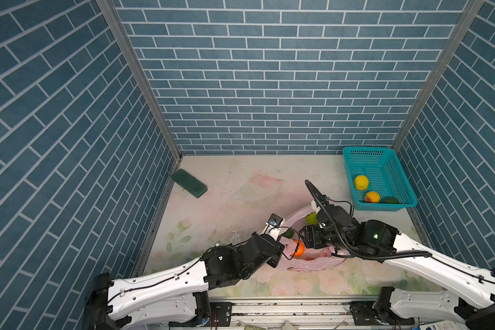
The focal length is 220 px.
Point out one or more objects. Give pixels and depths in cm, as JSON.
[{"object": "yellow lemon fruit", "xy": [361, 182], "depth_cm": 105.4}, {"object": "green rectangular box", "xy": [196, 187], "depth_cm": 110.1}]
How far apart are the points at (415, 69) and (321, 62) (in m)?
0.40
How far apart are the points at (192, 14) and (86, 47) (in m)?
0.35
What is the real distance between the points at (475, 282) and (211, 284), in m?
0.52
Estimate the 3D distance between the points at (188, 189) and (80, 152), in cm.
47.7
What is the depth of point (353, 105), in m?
1.04
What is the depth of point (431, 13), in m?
0.77
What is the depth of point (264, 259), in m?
0.52
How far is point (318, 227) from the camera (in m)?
0.63
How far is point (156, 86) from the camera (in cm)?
97.1
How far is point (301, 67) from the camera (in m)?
0.90
